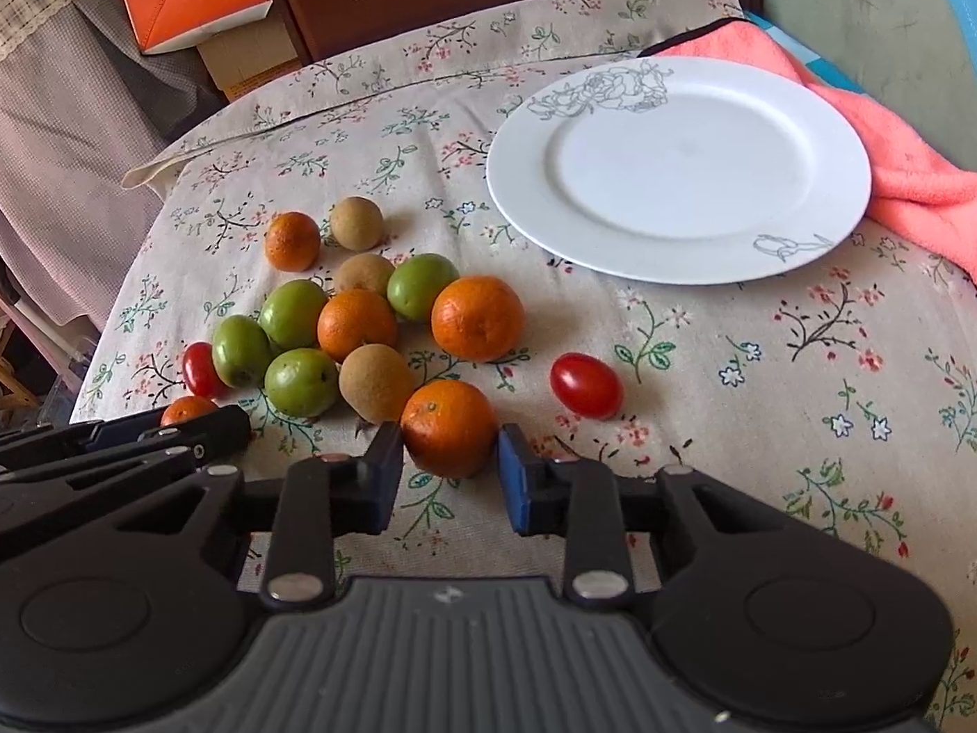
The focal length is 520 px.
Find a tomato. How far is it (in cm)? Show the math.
Pixel: (583, 380)
Edge pixels: (576, 414), (596, 359)
Size in the image = sqrt((596 - 576)^2 + (414 - 359)^2) = 59 px
Actual size ≈ 2.0 cm
Distance = focal length * actual size / size in the image = 520 * 2.0 / 59 = 17.6 cm
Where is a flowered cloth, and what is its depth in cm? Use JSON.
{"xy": [842, 390], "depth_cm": 14.9}
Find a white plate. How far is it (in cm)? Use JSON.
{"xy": [668, 170], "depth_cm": 23.6}
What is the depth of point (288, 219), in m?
0.250
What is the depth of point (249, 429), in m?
0.197
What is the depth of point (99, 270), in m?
0.547
